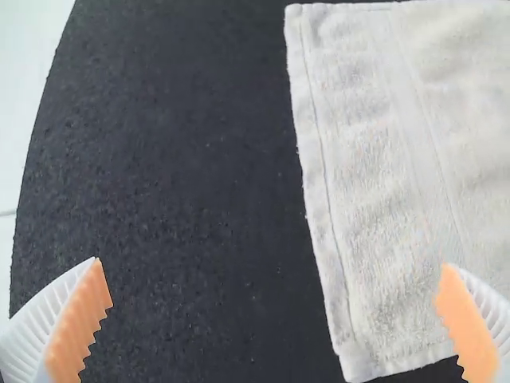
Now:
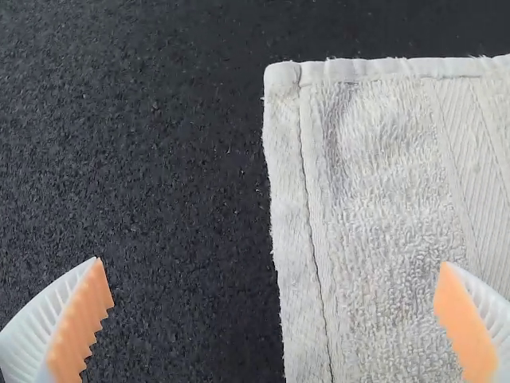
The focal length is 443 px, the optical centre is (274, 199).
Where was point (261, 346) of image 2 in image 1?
[280, 103]
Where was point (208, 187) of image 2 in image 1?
[257, 48]
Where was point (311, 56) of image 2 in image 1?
[305, 2]
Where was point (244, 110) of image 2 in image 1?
[273, 22]
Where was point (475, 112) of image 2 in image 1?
[385, 20]
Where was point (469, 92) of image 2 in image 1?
[383, 13]
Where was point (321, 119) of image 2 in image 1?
[309, 23]
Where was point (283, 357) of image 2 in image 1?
[291, 107]
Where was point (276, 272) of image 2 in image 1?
[288, 76]
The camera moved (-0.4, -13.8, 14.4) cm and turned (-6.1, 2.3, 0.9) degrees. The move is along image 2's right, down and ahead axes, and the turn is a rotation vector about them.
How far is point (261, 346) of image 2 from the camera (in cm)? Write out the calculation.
Match in image 1: (280, 103)
Lens distortion: too large to triangulate
Depth: about 13.1 cm
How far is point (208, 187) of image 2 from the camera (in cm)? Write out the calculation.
Match in image 1: (257, 48)
Lens distortion: too large to triangulate
Depth: about 14.9 cm
